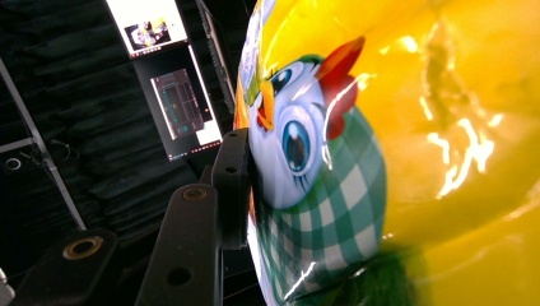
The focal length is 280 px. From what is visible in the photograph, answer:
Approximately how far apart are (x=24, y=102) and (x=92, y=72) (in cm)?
57.5

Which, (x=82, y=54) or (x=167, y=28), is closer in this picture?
(x=167, y=28)

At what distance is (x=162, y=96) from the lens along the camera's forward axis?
6.236 ft

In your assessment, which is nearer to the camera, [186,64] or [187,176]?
[186,64]

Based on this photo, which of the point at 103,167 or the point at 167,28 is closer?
the point at 167,28

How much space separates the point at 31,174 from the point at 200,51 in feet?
5.662

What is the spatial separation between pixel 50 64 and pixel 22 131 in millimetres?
589

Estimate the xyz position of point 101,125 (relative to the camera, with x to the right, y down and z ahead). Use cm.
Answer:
(-143.2, -23.5, 233.5)

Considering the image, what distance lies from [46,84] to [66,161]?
644 millimetres

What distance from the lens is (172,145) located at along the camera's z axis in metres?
1.926

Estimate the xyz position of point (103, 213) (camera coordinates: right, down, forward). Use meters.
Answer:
(-1.447, 0.525, 2.394)

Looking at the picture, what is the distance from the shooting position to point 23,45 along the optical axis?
221.6cm

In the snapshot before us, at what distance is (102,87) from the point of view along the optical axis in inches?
91.30

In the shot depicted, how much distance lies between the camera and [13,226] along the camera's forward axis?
2.268 metres

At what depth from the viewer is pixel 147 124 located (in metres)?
2.391

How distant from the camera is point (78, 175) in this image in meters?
2.329

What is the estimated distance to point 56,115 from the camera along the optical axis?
7.452ft
